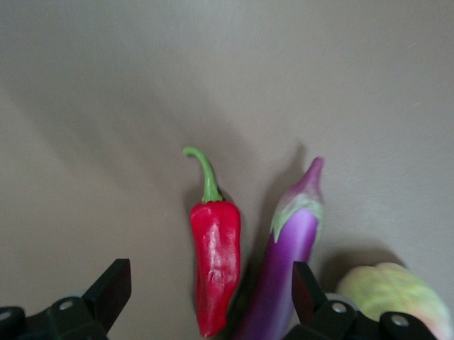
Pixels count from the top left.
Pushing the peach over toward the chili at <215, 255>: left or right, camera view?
left
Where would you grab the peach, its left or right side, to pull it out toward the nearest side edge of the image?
right
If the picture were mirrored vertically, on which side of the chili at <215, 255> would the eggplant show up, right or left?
right
